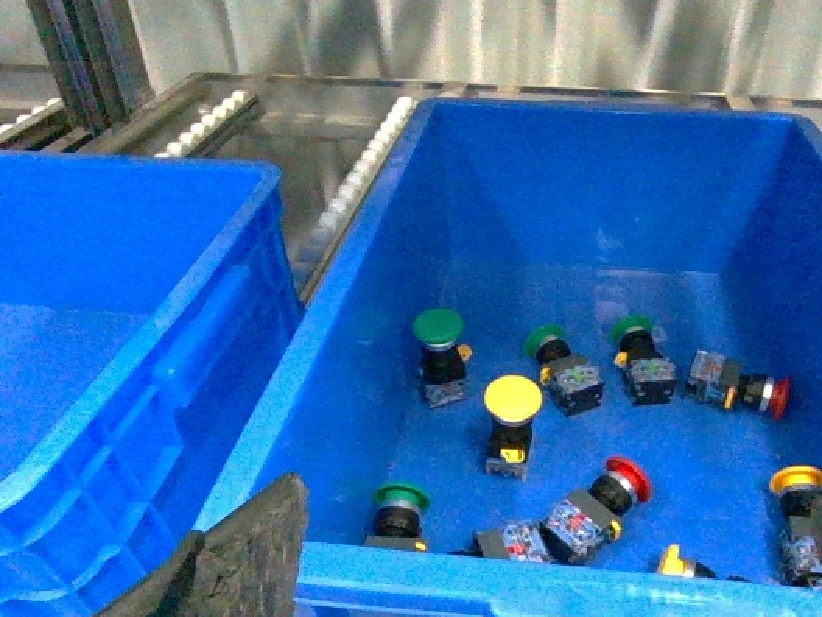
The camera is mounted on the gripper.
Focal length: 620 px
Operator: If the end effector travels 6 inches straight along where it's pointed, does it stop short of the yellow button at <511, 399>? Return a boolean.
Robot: true
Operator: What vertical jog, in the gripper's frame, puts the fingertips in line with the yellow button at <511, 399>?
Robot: 6.7 inches down
